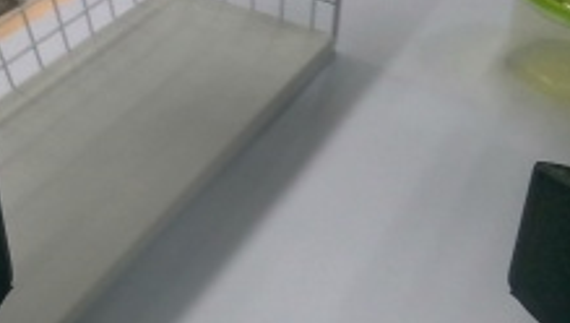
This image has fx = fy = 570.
**Question:** At what distance from the camera does pixel column 230, row 266 appear?
(1) 11.1 inches
(2) 4.0 inches
(3) 6.7 inches
(4) 2.4 inches
**Answer:** 1

**Question:** What is the distance between the camera and pixel column 316, row 295?
(1) 22.9 inches
(2) 10.8 inches
**Answer:** 2

**Question:** Please determine how far apart pixel column 316, row 295 and pixel column 386, row 235 are.
(1) 0.4 inches
(2) 0.7 inches
(3) 1.2 inches
(4) 2.1 inches
**Answer:** 4

**Question:** Is it more than 7.2 inches from the camera to pixel column 386, row 235?
(1) Yes
(2) No
**Answer:** 1

**Question:** Does the gap between the lens and pixel column 196, row 95 exceed 7 inches?
(1) No
(2) Yes
**Answer:** 2

